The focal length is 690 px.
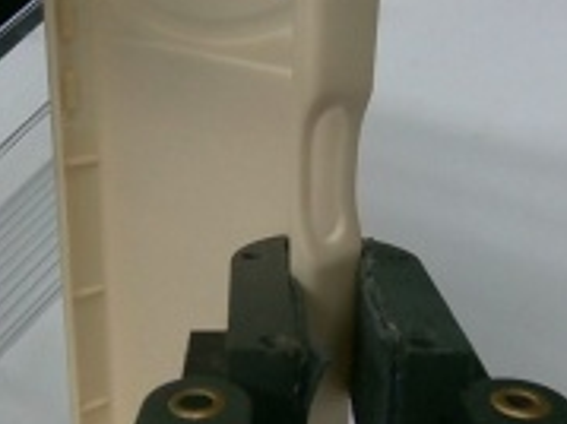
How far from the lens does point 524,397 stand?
0.070 m

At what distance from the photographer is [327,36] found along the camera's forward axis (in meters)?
0.070

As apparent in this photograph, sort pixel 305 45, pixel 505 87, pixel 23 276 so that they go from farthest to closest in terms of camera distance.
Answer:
pixel 23 276 → pixel 505 87 → pixel 305 45

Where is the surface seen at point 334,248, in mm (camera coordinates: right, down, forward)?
(6, 4, 82)

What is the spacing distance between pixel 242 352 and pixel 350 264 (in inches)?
0.77

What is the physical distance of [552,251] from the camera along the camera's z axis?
23.7 cm

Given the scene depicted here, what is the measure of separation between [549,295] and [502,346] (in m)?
0.024

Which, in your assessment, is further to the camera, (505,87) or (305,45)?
(505,87)

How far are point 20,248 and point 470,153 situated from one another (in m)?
0.225

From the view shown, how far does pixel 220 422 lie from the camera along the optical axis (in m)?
0.065

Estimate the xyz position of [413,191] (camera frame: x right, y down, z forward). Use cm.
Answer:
(5.2, -0.8, 27.8)

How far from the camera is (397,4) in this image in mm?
368

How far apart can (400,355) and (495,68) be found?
262 mm

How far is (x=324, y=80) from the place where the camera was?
0.233 feet

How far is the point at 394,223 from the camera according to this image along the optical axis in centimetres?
27.1

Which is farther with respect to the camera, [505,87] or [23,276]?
[23,276]

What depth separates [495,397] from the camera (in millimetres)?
70

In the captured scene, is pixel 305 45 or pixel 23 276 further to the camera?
pixel 23 276

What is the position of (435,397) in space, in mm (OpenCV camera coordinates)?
(16, 19, 71)

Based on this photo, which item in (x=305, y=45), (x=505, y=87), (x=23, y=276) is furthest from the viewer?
(x=23, y=276)

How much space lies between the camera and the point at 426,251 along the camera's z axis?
10.08 inches

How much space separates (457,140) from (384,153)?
0.031 m

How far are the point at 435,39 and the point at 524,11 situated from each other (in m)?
0.041
